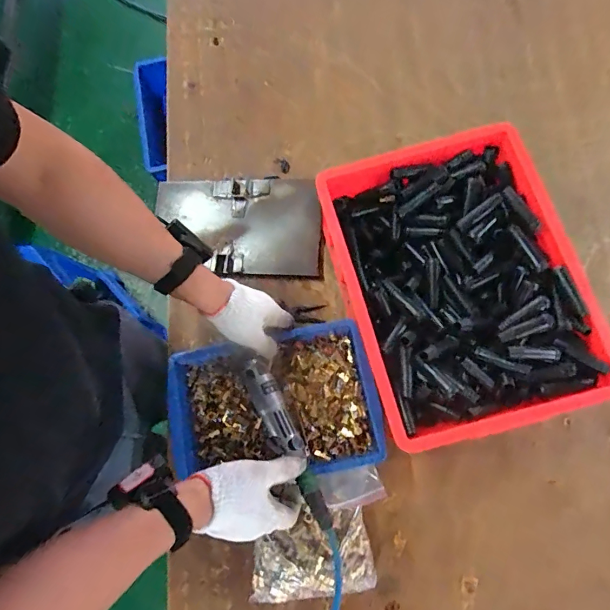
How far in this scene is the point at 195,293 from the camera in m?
0.540

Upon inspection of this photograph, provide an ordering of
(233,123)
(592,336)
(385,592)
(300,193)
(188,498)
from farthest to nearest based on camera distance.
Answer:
(233,123), (300,193), (385,592), (592,336), (188,498)

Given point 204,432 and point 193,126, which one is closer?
point 204,432

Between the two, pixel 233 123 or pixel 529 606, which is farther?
pixel 233 123

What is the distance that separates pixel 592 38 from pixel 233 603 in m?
1.191

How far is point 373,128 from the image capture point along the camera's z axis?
31.63 inches

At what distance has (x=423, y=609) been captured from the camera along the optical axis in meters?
0.617

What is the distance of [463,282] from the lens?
621 mm

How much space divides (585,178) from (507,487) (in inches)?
21.86

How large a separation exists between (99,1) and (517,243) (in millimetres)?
2203

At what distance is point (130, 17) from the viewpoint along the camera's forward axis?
1846 millimetres

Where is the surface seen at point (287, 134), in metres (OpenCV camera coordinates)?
(-0.034, -0.325, 0.819)

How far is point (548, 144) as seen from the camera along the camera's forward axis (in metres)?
0.797

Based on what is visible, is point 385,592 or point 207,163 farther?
point 207,163

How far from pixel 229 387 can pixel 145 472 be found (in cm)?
18.0

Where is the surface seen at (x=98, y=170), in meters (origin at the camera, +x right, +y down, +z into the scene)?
(-0.224, -0.146, 0.465)

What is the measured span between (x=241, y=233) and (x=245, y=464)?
40.8 cm

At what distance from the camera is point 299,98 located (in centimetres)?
83.2

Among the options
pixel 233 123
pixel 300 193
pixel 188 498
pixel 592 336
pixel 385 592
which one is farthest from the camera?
pixel 233 123

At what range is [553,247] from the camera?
0.592m

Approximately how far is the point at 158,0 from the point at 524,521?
7.373 ft

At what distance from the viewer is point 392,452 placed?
0.660m

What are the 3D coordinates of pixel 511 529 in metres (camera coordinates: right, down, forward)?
(0.296, 0.322, 0.615)
